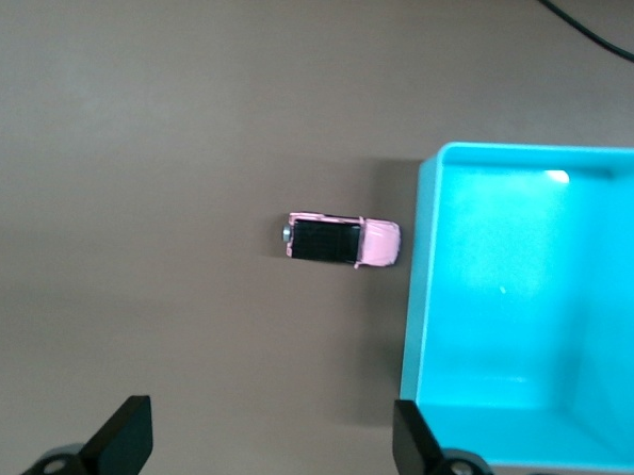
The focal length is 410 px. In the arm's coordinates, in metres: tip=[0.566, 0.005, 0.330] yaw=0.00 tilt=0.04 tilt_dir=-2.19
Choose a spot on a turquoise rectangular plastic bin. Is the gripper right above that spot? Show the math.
Turquoise rectangular plastic bin: pixel (521, 367)
Going straight down, the gripper lands at: (297, 266)
Gap right in the picture ≈ 0.273 m
Gap up in the picture ≈ -0.129 m
Picture right, in the arm's axes = (cos(yaw), sin(yaw)) = (cos(0.00), sin(0.00)) = (1.000, 0.000)
Picture up, in the arm's axes = (-sin(yaw), cos(yaw)) = (0.000, 1.000)
Move = gap right × picture right + gap up × picture up = 0.273 × (1.000, 0.000) + (-0.129) × (0.000, 1.000) = (0.273, -0.129) m
Goal = tip + move = (0.566, 0.005) + (0.273, -0.129) = (0.839, -0.124) m
Distance to move = √(0.273² + (-0.129)²) = 0.302 m
Lined up (within 0.02 m)? 0.302 ≥ 0.02, so no
